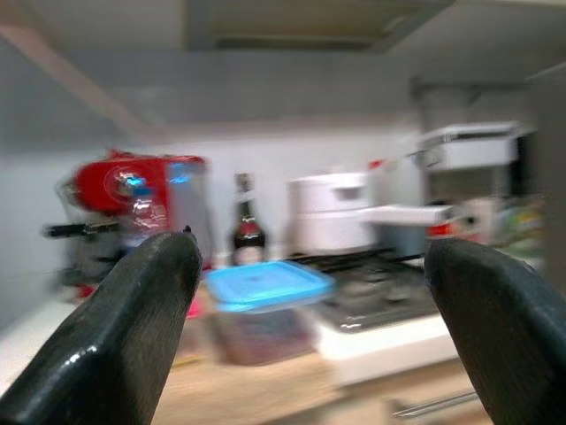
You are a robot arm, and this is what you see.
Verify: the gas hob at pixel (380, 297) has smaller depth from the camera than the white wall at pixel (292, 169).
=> yep
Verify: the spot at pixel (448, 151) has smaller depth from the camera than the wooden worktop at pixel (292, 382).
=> nope
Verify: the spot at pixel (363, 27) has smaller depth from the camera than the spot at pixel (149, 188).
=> nope
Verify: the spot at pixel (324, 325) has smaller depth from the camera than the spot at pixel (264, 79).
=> yep
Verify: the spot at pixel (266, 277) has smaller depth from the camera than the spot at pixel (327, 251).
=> yep
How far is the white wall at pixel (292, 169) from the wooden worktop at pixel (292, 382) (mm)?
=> 605
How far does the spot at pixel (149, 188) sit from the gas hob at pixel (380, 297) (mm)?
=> 437
